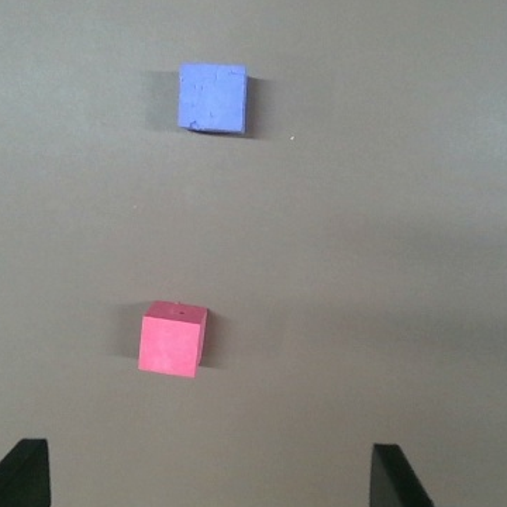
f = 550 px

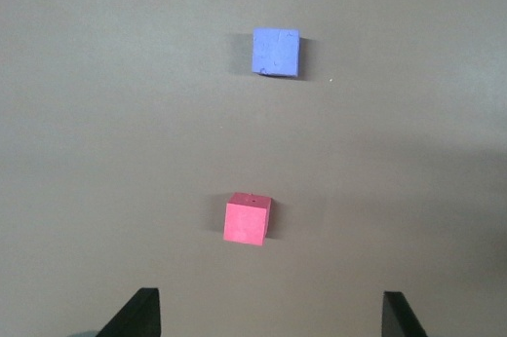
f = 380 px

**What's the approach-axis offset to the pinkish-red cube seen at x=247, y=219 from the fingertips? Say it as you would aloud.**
Thirty-nine centimetres.

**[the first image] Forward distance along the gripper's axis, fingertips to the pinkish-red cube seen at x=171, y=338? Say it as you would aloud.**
Thirty-nine centimetres.

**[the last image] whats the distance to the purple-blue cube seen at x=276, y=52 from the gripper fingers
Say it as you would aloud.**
Forty-one centimetres.

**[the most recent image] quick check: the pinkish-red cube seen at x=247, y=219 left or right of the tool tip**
Left.

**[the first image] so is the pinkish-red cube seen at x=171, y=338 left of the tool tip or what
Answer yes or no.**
Yes.

